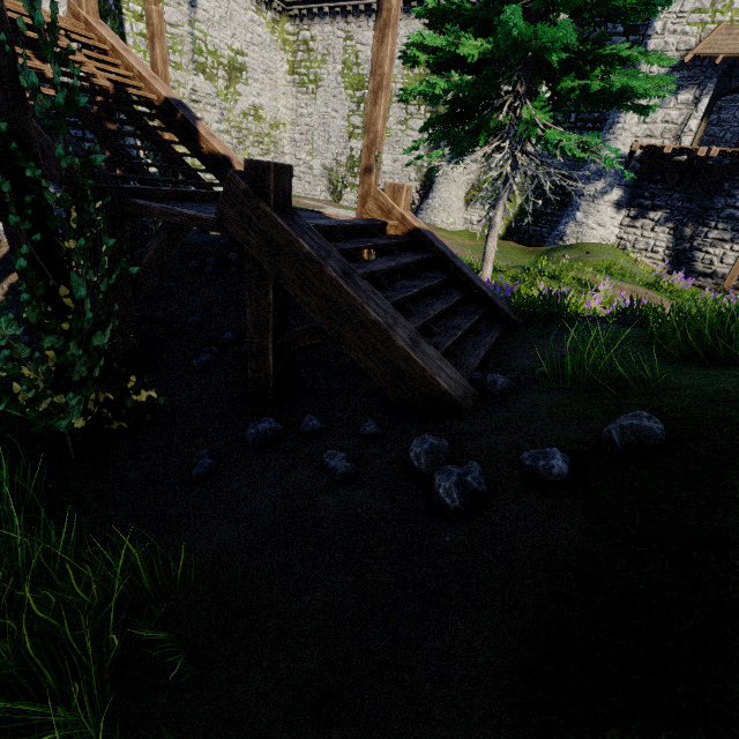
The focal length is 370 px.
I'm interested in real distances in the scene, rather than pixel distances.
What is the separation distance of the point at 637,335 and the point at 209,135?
822 centimetres

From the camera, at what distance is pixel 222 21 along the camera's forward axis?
2472cm

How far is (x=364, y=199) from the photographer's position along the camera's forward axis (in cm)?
751

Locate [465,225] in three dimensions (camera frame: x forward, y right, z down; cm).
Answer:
(2770, 723, -1078)

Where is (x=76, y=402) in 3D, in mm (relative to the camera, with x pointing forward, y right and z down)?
(3572, -2830, 318)

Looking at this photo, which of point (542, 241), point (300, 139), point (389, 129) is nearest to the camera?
point (542, 241)

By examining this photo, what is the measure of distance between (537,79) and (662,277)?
1137 cm

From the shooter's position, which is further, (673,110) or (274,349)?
(673,110)

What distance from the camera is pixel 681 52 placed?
57.9 ft

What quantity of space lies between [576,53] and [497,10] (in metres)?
1.88

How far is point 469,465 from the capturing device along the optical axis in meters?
2.12

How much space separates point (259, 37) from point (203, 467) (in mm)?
35799

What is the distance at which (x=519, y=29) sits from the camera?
6.36m

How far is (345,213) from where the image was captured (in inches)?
1004

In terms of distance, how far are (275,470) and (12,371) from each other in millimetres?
2193

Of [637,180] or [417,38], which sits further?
[637,180]

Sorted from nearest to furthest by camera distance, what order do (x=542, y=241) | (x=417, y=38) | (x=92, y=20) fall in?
1. (x=417, y=38)
2. (x=92, y=20)
3. (x=542, y=241)

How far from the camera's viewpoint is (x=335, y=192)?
31.5 m

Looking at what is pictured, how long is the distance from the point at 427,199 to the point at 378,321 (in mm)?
27553

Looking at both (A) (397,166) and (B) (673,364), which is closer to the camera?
(B) (673,364)

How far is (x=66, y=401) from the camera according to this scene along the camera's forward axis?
3703 mm

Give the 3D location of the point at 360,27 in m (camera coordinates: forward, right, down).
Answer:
(26.55, -0.62, -24.60)

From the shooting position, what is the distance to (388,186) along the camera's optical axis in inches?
231
